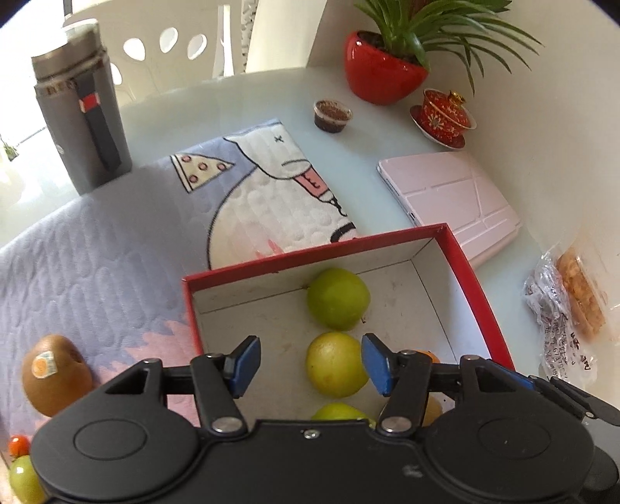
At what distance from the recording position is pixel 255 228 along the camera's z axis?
0.843 feet

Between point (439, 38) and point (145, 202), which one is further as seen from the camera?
point (439, 38)

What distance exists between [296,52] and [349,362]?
22.86 inches

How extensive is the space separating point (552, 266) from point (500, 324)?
11.8 cm

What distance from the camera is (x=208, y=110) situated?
1.146 ft

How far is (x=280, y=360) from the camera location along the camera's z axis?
21.6 centimetres

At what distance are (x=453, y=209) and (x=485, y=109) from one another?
248 millimetres

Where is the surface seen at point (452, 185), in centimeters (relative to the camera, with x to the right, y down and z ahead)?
(21.4, -13.0, 38.6)

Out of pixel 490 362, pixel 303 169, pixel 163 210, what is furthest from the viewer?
pixel 303 169

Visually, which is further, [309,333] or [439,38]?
[439,38]

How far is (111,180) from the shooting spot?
242 millimetres

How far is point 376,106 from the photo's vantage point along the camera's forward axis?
45.7 centimetres

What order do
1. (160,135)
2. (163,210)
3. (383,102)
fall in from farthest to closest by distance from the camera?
(383,102) > (160,135) > (163,210)

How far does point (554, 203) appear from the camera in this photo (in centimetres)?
36.7

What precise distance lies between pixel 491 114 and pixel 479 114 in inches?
1.08

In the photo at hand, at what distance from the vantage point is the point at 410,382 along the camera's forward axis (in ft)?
0.26

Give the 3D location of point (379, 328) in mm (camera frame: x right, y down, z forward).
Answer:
(61, 51, 249)

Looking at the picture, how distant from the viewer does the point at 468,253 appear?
332 mm

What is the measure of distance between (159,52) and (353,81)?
363 millimetres

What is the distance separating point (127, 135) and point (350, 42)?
382 millimetres

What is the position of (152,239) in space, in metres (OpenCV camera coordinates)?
(-0.139, -0.028, 0.227)

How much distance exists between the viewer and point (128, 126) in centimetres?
30.5

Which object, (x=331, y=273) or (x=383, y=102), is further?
(x=383, y=102)
